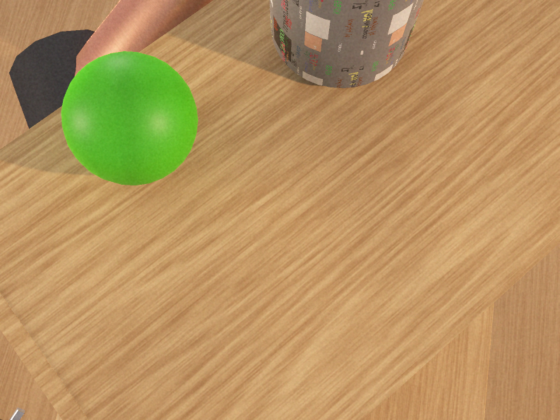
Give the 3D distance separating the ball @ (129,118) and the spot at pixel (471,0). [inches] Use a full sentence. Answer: A straight line from the ball @ (129,118) to the spot at pixel (471,0) would be 8.7 inches long.
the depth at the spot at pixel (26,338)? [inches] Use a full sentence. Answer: The spot at pixel (26,338) lies at roughly 12.3 inches from the camera.
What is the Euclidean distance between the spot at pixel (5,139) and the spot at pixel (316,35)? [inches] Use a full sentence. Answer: The distance separating the spot at pixel (5,139) and the spot at pixel (316,35) is roughly 66.9 inches.
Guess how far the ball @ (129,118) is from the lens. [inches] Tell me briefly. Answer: The ball @ (129,118) appears at a camera distance of 10.9 inches.
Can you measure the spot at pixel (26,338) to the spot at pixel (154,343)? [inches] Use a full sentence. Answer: The real-world distance between the spot at pixel (26,338) and the spot at pixel (154,343) is approximately 2.6 inches.
